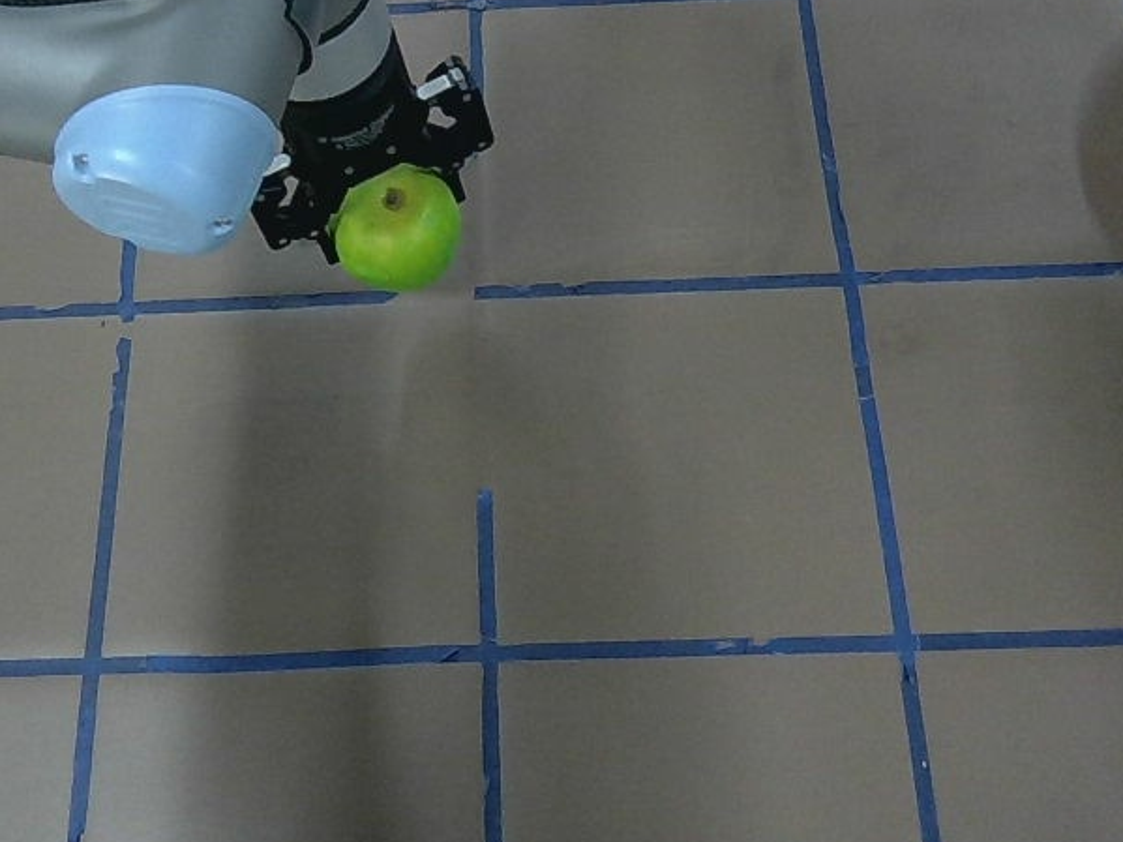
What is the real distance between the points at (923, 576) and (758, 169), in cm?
29.3
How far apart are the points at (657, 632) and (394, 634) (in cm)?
15.8
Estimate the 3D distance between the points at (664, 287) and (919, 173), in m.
0.198
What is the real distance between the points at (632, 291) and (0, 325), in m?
0.431
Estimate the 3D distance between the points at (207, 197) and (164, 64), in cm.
5.2
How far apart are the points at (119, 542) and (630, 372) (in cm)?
34.6
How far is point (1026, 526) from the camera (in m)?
0.799
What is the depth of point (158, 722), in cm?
77.7
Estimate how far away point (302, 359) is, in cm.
87.2
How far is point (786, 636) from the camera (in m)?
0.780
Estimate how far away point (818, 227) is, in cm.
89.4
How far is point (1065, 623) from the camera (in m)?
0.773
